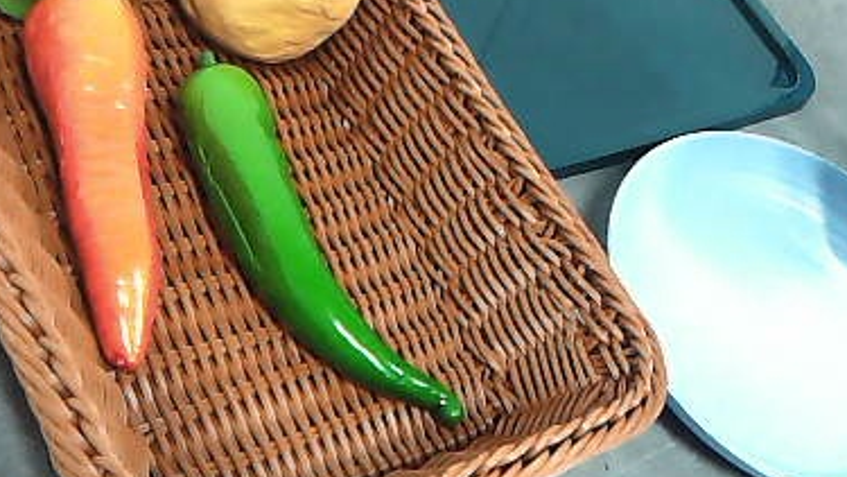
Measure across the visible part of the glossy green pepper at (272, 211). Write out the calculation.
Physical span ~ 13.5 cm
Opposite edges: (189, 80), (389, 394)
Span in the image = sqrt((389 - 189)**2 + (394 - 80)**2) = 372 px
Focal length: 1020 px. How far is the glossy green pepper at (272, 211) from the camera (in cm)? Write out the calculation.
Distance = focal length * physical span / span in the image = 1020 * 13.5 / 372 = 37.0 cm
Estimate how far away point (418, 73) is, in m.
0.406
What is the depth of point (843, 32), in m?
0.638
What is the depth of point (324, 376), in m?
0.362
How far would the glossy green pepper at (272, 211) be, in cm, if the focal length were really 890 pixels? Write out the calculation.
Distance = focal length * physical span / span in the image = 890 * 13.5 / 372 = 32.3 cm
